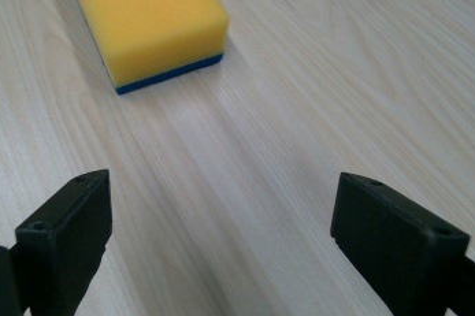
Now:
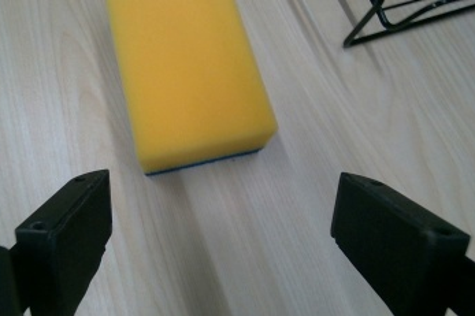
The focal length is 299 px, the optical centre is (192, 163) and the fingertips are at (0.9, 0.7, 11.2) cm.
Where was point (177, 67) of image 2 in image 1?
out of view
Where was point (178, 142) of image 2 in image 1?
[141, 39]
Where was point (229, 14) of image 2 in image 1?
out of view
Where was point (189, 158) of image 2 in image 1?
[154, 63]
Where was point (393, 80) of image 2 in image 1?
out of view
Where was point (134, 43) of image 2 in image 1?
out of view
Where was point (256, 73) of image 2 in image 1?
out of view
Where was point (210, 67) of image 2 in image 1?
out of view
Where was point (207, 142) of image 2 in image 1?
[168, 36]
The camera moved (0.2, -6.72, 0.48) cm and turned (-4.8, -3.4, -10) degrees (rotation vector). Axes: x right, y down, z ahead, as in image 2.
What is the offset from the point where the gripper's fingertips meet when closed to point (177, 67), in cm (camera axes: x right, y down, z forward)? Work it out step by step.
Same point in image 1: out of view, so can't triangulate
Depth by eye ≈ 14.6 cm
Right of the camera = (x - centre x) * depth / focal length = (177 - 192) * 14.6 / 299 = -0.7 cm
Down from the camera = (y - centre y) * depth / focal length = (67 - 163) * 14.6 / 299 = -4.7 cm
Offset = (right, down, depth) - fingertips = (-0.7, -4.7, 14.6) - (0.9, 0.7, 11.2) = (-1.6, -5.4, 3.4) cm
If I closed now, would that point be between the fingertips? no
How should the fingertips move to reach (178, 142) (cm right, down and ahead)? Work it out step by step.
Same point in image 1: (141, 39)
Lens distortion: small
Without the rotation = (141, 39) rotated by (4.8, 3.4, 10) degrees = (183, 4)
Shift in y = 4 - 142 = -138 px
Pixels from centre = 4 - 163 = -159 px
Depth = (focal length * move down - pixels from centre * move ahead) / shift = (299 * (-6.72) - (-159) * 0.48) / (-138) = (-2009.28 - (-76.32)) / (-138) = -1932.96 / (-138) = 14.0 cm
Right of the camera = (x - centre x) * depth / focal length = (178 - 192) * 14.0 / 299 = -0.7 cm
Down from the camera = (y - centre y) * depth / focal length = (142 - 163) * 14.0 / 299 = -1.0 cm
Offset = (right, down, depth) - fingertips = (-0.7, -1.0, 14.0) - (0.9, 0.7, 11.2) = (-1.6, -1.7, 2.8) cm
If I closed now, would that point be between the fingertips? no
